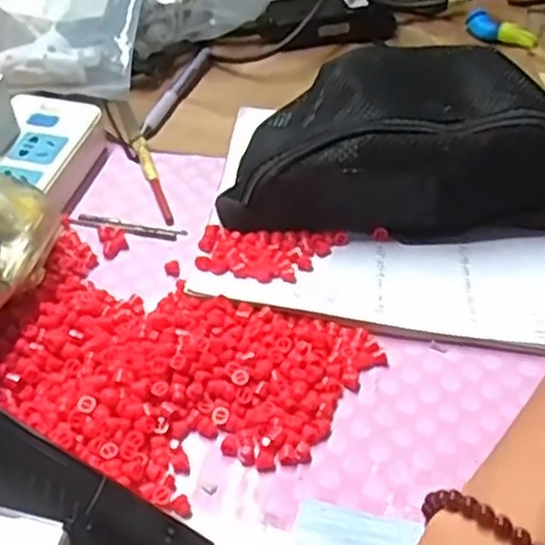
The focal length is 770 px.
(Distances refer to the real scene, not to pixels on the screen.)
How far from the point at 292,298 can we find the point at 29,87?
333mm

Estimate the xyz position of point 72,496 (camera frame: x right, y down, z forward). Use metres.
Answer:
(-0.084, 0.094, 0.323)

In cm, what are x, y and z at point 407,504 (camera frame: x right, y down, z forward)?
(7.1, 12.2, 40.4)

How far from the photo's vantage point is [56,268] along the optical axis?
0.518m

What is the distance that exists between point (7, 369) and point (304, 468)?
18.3cm

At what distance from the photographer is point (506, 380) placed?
466mm

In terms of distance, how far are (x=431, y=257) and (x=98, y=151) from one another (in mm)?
292

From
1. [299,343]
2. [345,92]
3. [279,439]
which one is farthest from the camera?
[345,92]

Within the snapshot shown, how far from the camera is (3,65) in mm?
693

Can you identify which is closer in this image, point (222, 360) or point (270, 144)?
point (222, 360)

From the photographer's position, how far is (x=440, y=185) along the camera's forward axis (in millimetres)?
525

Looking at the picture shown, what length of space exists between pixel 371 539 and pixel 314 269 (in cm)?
19.3

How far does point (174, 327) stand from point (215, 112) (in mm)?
286

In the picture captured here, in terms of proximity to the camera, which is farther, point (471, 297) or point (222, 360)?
point (471, 297)

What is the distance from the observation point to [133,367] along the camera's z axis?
0.444 meters

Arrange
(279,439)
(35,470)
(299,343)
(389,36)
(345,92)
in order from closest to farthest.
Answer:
(35,470) < (279,439) < (299,343) < (345,92) < (389,36)

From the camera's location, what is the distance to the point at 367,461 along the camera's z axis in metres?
0.421

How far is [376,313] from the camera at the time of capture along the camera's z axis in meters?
0.494

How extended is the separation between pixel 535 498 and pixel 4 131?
17.79 inches

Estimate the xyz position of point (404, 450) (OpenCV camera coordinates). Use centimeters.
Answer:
(7.3, 9.8, 42.6)

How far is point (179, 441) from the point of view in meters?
0.425

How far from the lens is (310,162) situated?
20.19 inches

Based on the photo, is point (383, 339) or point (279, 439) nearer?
point (279, 439)
